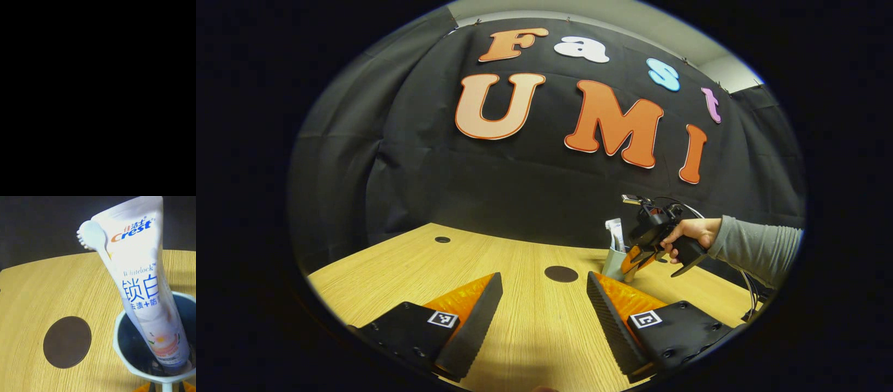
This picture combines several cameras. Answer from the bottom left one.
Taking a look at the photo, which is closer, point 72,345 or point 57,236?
point 72,345

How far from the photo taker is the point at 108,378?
17.8 centimetres

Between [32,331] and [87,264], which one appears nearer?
[32,331]

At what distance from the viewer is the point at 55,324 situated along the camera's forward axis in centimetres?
27.2

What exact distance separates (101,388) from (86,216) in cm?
33.4

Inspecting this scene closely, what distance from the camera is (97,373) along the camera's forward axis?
188mm

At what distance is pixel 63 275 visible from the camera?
35.7cm

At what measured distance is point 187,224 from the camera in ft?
0.752

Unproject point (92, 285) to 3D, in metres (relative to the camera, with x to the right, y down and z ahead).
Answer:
(-0.011, -0.017, 0.297)

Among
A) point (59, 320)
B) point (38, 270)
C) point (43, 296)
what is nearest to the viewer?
point (59, 320)

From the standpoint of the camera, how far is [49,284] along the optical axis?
358mm

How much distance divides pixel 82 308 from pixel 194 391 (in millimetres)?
214

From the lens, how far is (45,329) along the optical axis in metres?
0.278

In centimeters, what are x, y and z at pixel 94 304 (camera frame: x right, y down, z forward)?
(-0.6, 1.9, 26.5)

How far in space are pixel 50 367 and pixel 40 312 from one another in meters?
0.128

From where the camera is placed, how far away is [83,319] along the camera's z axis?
9.89 inches

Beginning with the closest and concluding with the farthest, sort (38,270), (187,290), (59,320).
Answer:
(187,290) < (59,320) < (38,270)

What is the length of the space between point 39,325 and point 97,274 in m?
0.159

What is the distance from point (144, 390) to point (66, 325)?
0.577 feet

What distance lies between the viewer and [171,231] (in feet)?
0.853

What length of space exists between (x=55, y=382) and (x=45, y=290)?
219 millimetres

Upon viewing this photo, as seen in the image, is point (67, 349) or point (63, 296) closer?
point (67, 349)

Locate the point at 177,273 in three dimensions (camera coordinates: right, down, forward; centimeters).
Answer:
(13.5, -4.4, 25.1)
